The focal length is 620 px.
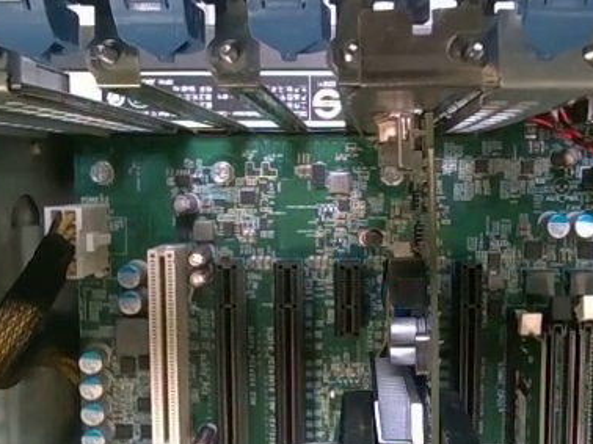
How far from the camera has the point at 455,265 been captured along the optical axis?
0.685 feet

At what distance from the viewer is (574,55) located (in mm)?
98

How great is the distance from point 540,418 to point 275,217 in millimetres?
117

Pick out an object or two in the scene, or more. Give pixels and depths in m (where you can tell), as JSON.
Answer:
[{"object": "bright metal bracket", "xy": [403, 49], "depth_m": 0.101}, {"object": "gpu", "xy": [396, 419]}]

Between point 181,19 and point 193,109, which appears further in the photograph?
point 193,109

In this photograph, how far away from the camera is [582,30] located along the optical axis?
0.288ft

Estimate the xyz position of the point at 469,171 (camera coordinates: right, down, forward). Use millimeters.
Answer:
(60, -17, 209)

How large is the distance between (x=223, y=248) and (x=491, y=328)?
0.098m

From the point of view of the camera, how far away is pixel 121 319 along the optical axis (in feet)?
0.718

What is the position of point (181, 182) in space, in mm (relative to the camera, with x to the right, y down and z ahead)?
(-39, -14, 219)

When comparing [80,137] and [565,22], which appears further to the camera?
[80,137]

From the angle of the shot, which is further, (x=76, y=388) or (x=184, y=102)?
(x=76, y=388)

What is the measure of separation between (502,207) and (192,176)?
10.8 centimetres

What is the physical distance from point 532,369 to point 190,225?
130 millimetres

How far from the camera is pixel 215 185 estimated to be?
218 mm

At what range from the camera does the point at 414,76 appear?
10.2cm

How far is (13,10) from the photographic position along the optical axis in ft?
0.306

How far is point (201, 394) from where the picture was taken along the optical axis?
0.222m
